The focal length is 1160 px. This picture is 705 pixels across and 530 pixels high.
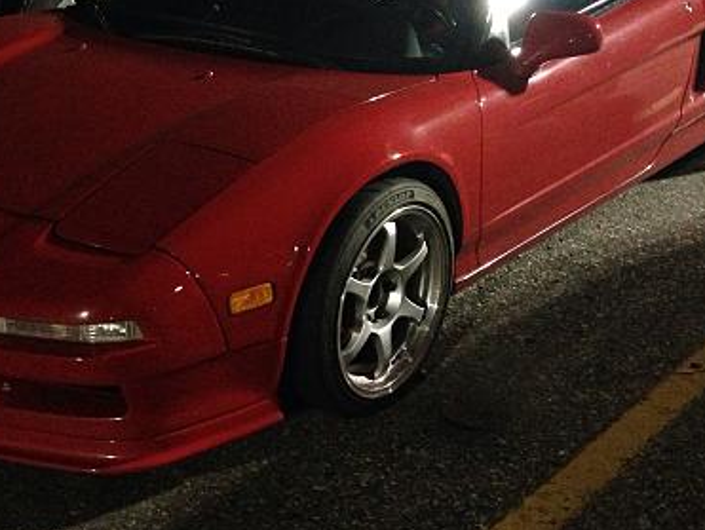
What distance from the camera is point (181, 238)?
2.47 metres

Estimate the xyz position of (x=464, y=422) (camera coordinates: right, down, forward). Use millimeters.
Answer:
(290, 410, 3087)

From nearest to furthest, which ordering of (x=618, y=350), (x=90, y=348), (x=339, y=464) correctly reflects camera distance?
(x=90, y=348) < (x=339, y=464) < (x=618, y=350)

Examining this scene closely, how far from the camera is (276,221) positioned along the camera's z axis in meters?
2.61

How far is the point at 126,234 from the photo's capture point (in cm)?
248

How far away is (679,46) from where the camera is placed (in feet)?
13.1

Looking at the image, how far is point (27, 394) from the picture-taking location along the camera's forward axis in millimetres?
2486

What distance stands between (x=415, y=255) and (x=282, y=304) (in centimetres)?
57

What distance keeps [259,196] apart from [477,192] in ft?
2.75

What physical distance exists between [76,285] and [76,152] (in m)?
0.51

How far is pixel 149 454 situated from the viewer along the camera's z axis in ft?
8.27

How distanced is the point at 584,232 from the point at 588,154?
2.00ft

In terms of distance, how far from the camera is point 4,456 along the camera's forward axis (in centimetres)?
248

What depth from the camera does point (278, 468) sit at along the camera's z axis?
2879mm

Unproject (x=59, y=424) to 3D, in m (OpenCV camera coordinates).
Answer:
(-0.63, 0.34, 2.48)

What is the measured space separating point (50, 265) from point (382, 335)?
0.97 meters

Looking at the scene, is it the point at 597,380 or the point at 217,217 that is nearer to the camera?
the point at 217,217

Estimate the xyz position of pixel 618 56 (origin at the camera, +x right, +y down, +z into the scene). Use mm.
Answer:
(833, -656, 3683)

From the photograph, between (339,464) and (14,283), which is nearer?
(14,283)

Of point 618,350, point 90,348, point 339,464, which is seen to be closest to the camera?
point 90,348

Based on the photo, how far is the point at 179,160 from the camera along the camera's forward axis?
2.70m

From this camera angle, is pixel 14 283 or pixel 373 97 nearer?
pixel 14 283

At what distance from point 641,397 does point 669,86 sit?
129 centimetres
